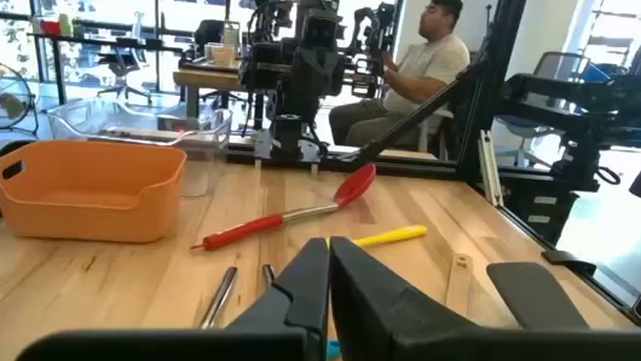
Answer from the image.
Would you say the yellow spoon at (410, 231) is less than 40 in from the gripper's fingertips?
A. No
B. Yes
B
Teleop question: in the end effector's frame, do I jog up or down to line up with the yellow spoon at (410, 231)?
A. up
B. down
B
